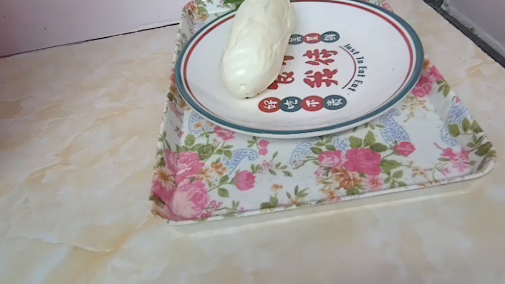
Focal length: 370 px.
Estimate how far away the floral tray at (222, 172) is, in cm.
25.7
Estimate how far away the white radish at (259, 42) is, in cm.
28.7
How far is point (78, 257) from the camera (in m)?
0.227
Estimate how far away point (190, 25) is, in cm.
42.0
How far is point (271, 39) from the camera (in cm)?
29.5
